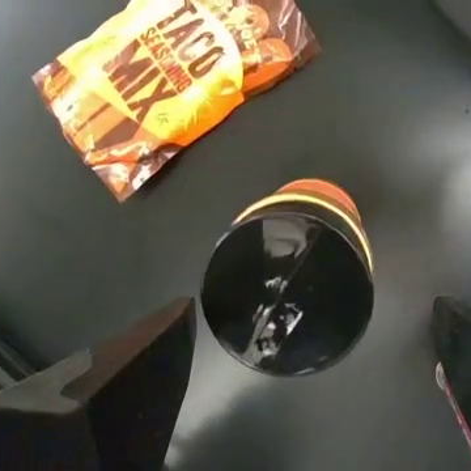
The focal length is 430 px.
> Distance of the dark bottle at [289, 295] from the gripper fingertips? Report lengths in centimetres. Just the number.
1.5
